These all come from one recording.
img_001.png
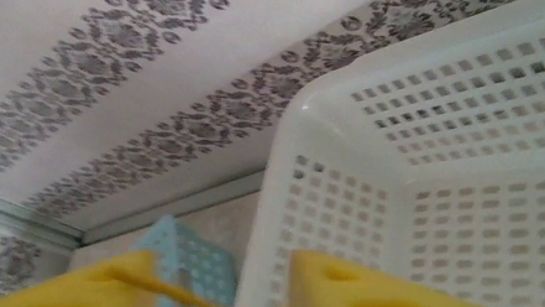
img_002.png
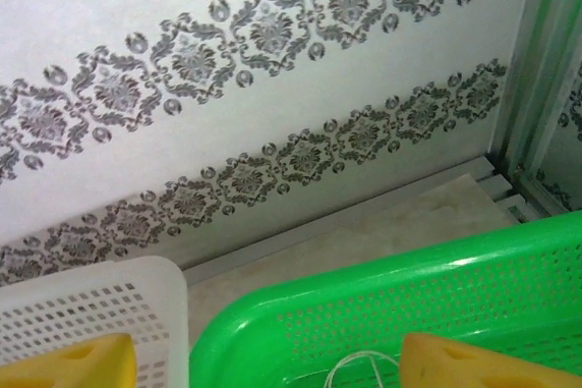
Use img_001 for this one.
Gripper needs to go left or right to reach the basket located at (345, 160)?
Right.

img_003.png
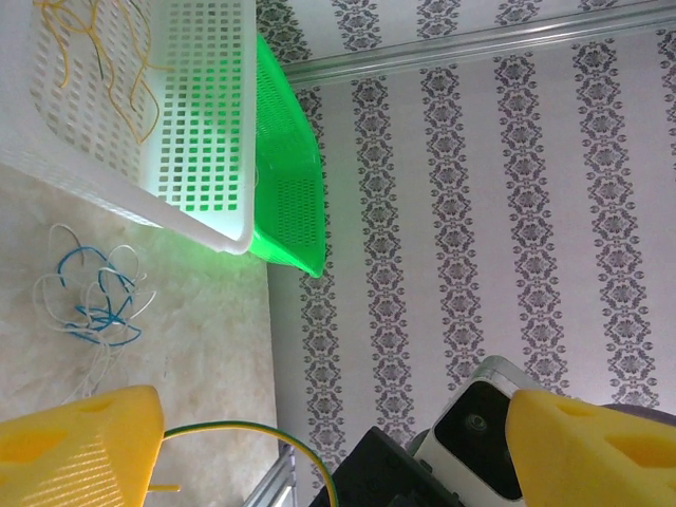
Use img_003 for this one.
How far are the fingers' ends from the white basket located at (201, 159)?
Around 0.376 m.

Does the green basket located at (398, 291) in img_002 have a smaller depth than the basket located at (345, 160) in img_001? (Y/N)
Y.

